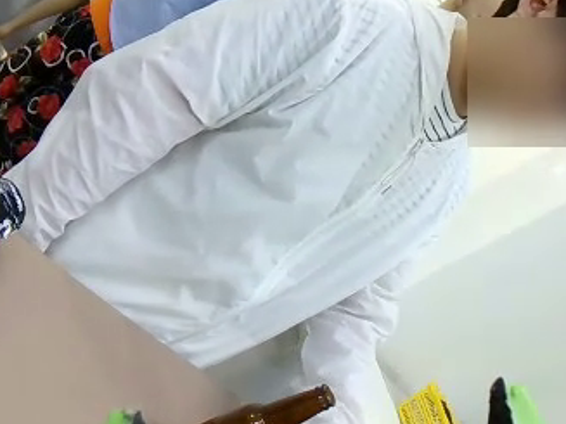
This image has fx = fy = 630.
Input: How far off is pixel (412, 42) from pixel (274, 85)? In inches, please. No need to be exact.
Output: 7
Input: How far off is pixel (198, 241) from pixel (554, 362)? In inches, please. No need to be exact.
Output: 128
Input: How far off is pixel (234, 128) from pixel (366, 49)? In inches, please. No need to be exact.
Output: 7
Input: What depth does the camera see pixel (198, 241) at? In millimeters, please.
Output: 723
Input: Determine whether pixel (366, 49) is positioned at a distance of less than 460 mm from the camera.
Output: No
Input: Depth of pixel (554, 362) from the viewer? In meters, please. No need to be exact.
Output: 3.37
